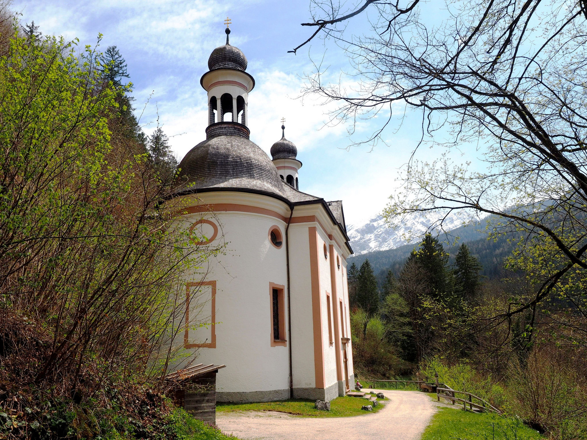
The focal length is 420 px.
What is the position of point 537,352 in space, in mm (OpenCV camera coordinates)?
(7566, 4107, 13042)

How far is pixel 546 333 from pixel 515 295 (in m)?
0.99

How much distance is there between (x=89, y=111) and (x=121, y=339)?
314cm

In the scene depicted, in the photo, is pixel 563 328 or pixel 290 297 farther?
pixel 290 297

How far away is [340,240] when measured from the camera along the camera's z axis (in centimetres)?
2216

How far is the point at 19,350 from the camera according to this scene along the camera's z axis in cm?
500

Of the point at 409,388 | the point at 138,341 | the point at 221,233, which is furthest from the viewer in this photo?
the point at 409,388

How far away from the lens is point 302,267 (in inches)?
613

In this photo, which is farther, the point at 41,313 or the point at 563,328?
the point at 563,328

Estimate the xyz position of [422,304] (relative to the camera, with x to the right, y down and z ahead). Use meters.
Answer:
(2.82, 1.85, 9.26)

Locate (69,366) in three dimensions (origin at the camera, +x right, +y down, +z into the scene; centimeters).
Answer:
(-272, 178, 512)

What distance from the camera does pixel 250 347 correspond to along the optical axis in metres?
13.5

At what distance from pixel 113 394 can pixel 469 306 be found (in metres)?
6.24

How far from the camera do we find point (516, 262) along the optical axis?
6998 millimetres

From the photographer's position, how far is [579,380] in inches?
469

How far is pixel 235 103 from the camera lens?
61.7 feet

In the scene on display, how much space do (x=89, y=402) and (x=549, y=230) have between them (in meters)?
6.05

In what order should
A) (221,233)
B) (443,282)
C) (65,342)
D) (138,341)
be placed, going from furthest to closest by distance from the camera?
(443,282)
(221,233)
(138,341)
(65,342)

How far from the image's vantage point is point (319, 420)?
451 inches

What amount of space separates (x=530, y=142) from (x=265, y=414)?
10118 mm

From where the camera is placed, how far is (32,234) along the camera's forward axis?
457 centimetres

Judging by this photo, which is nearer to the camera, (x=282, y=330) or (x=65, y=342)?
(x=65, y=342)

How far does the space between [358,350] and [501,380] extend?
88.0 feet
